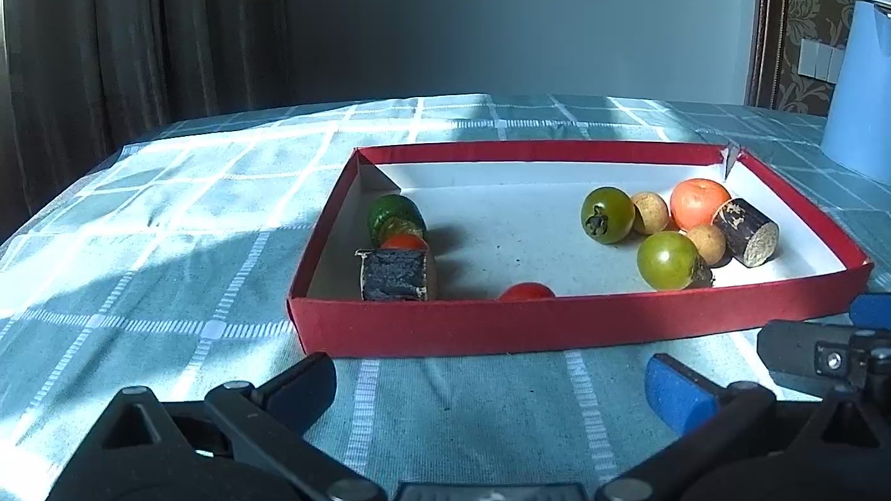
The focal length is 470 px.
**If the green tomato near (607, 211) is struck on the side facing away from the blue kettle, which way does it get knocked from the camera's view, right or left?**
Right

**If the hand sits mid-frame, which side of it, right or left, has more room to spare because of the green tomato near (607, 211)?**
Left

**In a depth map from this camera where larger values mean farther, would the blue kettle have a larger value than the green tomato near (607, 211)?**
Yes

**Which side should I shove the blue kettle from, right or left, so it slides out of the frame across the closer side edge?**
Left

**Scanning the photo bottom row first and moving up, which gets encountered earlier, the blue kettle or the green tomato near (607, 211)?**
The green tomato

